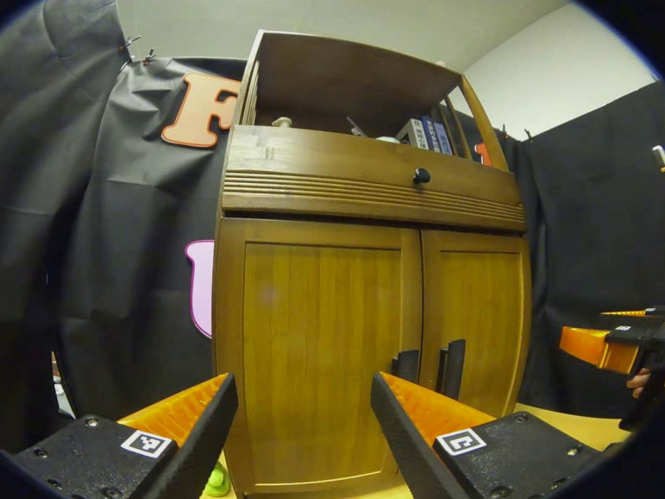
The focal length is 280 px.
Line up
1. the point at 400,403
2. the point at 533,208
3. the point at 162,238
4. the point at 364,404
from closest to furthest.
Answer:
the point at 400,403, the point at 364,404, the point at 162,238, the point at 533,208

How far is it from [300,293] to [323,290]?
0.027m

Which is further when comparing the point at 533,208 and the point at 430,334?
the point at 533,208

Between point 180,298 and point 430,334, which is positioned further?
point 180,298

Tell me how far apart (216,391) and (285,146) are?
0.332m

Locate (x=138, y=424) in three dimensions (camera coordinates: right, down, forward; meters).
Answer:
(-0.075, 0.081, 0.067)

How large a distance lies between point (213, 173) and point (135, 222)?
0.258m

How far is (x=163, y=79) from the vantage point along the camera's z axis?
584 millimetres

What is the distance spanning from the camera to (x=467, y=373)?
0.370 m

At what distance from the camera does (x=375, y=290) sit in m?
0.345

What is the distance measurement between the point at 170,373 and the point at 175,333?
0.125 meters

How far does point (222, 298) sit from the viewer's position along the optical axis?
0.284 m

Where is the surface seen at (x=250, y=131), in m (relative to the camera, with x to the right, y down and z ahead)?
(-0.109, -0.185, 0.335)

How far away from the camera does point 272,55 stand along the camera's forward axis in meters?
0.513

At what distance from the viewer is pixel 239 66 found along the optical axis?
2.339 feet

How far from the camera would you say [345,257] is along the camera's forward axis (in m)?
0.340

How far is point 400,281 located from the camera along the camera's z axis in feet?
1.173

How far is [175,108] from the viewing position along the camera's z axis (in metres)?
0.602

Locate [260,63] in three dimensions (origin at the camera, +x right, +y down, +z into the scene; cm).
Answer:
(-16.5, -54.0, 53.3)

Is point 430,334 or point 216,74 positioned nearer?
point 430,334

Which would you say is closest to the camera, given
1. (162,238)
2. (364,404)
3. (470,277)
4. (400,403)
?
(400,403)

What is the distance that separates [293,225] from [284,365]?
0.623ft

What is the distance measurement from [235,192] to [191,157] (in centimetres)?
46.7
